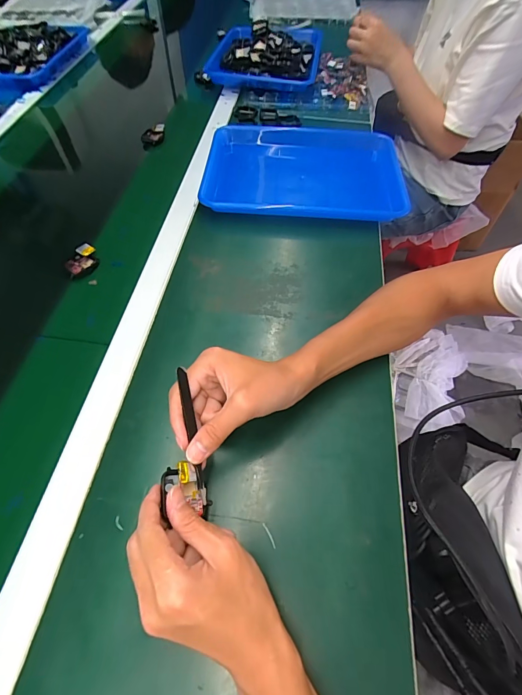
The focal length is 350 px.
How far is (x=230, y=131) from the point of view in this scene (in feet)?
2.161

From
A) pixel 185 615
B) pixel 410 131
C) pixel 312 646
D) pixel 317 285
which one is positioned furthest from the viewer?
pixel 410 131

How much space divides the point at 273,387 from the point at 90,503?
207 millimetres

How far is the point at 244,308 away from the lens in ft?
1.513

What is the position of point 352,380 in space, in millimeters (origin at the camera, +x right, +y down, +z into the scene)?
(106, 38, 403)

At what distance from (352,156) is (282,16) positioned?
0.746 metres

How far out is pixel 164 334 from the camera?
43.5 cm

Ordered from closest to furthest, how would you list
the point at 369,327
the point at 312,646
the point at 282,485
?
the point at 312,646, the point at 282,485, the point at 369,327

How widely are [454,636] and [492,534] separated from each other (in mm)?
126

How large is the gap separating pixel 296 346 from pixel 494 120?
75.0 centimetres

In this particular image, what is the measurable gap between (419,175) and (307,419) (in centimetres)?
80.0

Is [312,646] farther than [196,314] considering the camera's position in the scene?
No

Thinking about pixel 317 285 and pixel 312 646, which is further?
pixel 317 285

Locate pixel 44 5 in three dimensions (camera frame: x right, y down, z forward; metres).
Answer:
(-0.617, -0.973, 0.997)

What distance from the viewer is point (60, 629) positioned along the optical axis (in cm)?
28.4

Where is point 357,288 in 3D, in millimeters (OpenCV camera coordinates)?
(131, -80, 477)

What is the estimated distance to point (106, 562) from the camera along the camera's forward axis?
1.006ft

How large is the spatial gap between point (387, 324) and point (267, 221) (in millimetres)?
284

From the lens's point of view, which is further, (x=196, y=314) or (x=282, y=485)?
(x=196, y=314)

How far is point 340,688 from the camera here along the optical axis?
25.9 cm

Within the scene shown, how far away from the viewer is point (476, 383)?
1170 millimetres

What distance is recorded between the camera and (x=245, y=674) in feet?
0.761

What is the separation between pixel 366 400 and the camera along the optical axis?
391 millimetres
